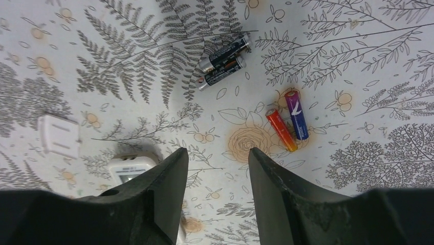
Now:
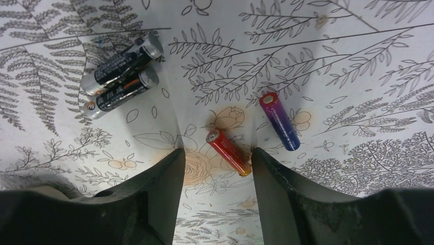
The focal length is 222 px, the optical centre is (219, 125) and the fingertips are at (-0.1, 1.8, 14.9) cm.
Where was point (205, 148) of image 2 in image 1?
[268, 125]
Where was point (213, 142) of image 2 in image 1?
[271, 120]
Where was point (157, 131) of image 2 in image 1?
[235, 107]
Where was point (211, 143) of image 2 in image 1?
[270, 121]
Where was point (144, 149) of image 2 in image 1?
[223, 124]
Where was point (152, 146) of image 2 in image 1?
[229, 121]
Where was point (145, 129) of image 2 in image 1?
[227, 105]
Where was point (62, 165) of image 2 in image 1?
[161, 135]
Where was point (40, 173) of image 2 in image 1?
[144, 143]
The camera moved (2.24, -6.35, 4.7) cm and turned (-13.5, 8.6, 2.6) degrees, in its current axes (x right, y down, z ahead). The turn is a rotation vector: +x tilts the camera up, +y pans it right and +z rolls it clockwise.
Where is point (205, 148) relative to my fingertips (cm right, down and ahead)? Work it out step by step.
Match in image 1: (268, 125)
Lens distortion: small
With the camera's turn undone = (268, 125) rotated by (13.5, -8.6, -2.6) degrees = (233, 71)
Parallax in y = 71 − 148 = -77 px
Pixels from centre = 71 − 125 = -54 px
Depth = (focal length × move down − pixels from centre × move ahead) ÷ parallax = (222 × (-6.35) − (-54) × 4.7) ÷ (-77) = (-1409.7 − (-253.8)) ÷ (-77) = -1155.9 ÷ (-77) = 15.0 cm
Right of the camera = (x − centre x) × depth ÷ focal length = (205 − 219) × 15.0 ÷ 222 = -0.9 cm
Down from the camera = (y − centre y) × depth ÷ focal length = (148 − 125) × 15.0 ÷ 222 = 1.6 cm
From the fingertips = (right, down, depth) − fingertips = (-0.9, 1.6, 15.0) − (-0.1, 1.8, 14.9) = (-0.8, -0.2, 0.1) cm
Between the fingers? yes
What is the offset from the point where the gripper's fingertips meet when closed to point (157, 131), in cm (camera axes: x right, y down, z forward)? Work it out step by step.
Match in image 1: (235, 107)
Lens distortion: small
With the camera's turn undone = (235, 107) rotated by (13.5, -8.6, -2.6) degrees = (199, 52)
Parallax in y = 52 − 131 = -79 px
Pixels from centre = 52 − 125 = -73 px
Depth = (focal length × move down − pixels from centre × move ahead) ÷ parallax = (222 × (-6.35) − (-73) × 4.7) ÷ (-79) = (-1409.7 − (-343.1)) ÷ (-79) = -1066.6 ÷ (-79) = 13.5 cm
Right of the camera = (x − centre x) × depth ÷ focal length = (157 − 219) × 13.5 ÷ 222 = -3.8 cm
Down from the camera = (y − centre y) × depth ÷ focal length = (131 − 125) × 13.5 ÷ 222 = 0.4 cm
From the fingertips = (right, down, depth) − fingertips = (-3.8, 0.4, 13.5) − (-0.1, 1.8, 14.9) = (-3.7, -1.4, -1.4) cm
Between the fingers? no
